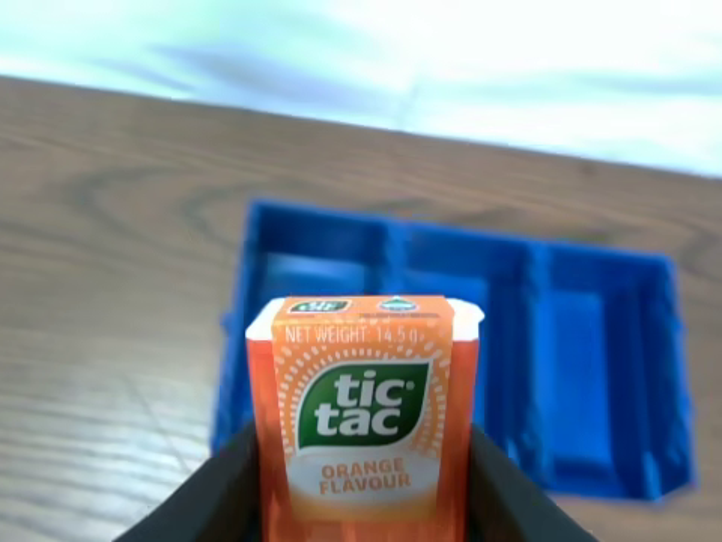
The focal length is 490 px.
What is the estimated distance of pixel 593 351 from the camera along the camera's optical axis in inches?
15.57

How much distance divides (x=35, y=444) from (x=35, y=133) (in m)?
0.245

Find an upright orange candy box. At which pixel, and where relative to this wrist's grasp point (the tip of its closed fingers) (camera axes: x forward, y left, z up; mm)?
[372, 414], offset (-21, -3, 14)

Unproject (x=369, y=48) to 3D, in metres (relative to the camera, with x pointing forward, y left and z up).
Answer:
(0.358, -0.006, 0.163)

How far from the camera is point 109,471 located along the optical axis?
13.01 inches

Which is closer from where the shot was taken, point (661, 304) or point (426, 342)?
point (426, 342)

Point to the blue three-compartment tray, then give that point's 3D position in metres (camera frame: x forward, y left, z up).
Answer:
[605, 375], at (0.390, -0.196, -0.084)

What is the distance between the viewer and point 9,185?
0.377m

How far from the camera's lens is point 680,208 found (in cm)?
47.3

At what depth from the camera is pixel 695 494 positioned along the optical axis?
39.3 centimetres

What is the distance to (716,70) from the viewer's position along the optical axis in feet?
1.162

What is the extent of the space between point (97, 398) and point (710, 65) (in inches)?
19.76

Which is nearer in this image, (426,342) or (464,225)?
(426,342)

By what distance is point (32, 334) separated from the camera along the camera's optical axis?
0.348m

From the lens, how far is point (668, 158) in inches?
18.24

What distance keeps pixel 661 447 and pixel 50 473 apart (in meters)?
0.416

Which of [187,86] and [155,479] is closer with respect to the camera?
[155,479]

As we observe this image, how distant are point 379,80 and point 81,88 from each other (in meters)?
0.255

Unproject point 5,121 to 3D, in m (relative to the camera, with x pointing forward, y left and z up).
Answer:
(0.391, 0.291, 0.122)
